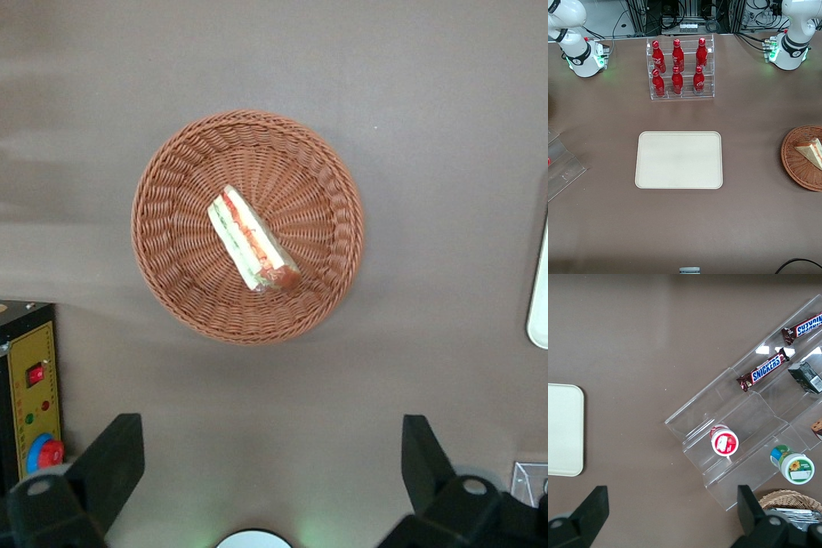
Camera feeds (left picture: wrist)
From where the camera stands, is the basket located at (170, 229) or the sandwich located at (252, 240) closer? sandwich
From where the camera stands, is the point at (425, 357) or the point at (70, 493) closer? point at (70, 493)
From where the camera stands, is the point at (212, 510) or the point at (493, 272) closer? point at (493, 272)
How far off is the point at (424, 319) from whoever took this picture, in centimeters? 61.5
Range to the point at (454, 233), in centimeters? 58.8
Estimate the real-world distance between the point at (454, 233) and the sandwich located at (252, 240). I need it in centimeters. 28.2
Estimate the camera's range to the point at (95, 23). I need it in centimeters. 58.4
